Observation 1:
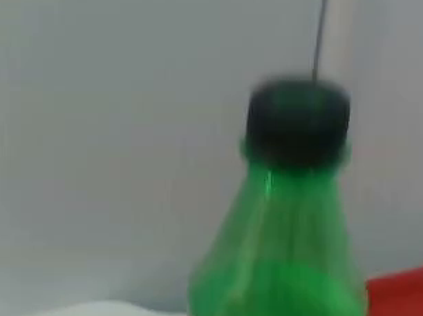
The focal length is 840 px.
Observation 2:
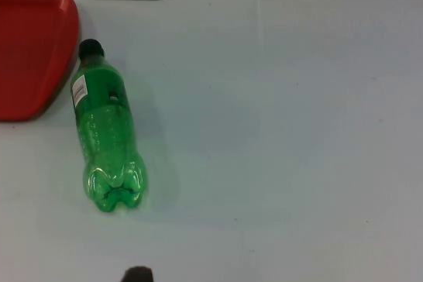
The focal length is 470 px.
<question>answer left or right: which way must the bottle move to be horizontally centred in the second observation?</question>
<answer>right</answer>
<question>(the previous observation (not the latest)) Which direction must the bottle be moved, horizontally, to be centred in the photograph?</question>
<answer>left</answer>
